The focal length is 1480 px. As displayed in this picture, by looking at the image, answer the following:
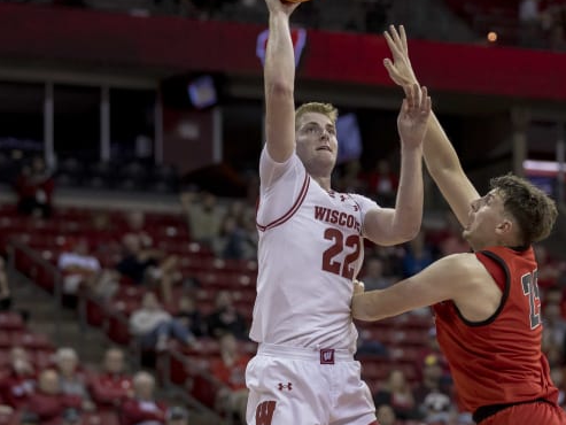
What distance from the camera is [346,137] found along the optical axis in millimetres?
24816

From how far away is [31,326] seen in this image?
17.6m

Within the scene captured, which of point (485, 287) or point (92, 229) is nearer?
point (485, 287)

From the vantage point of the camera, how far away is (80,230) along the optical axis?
19.8 meters

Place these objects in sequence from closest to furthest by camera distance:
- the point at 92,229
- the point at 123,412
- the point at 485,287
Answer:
the point at 485,287
the point at 123,412
the point at 92,229

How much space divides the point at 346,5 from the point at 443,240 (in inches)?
211

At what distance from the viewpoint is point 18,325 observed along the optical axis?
16.2m

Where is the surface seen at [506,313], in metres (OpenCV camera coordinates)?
(0.98, 0.44, 6.44)

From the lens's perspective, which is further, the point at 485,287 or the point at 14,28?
the point at 14,28

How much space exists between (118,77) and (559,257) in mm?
7625

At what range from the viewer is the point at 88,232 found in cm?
1970

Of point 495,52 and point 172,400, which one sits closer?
point 172,400

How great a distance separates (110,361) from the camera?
599 inches

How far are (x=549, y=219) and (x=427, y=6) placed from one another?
61.5ft

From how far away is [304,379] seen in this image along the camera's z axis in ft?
21.1

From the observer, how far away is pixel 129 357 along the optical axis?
17277mm

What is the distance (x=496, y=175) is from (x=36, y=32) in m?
8.34

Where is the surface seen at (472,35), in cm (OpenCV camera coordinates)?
(312, -292, 2429)

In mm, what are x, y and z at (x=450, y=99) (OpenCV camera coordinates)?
(2782, -1877, 24479)

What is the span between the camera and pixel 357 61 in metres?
22.5

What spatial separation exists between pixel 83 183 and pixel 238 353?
6.14 meters

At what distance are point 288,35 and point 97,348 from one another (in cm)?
1160

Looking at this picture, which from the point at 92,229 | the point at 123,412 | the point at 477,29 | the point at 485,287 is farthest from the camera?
the point at 477,29
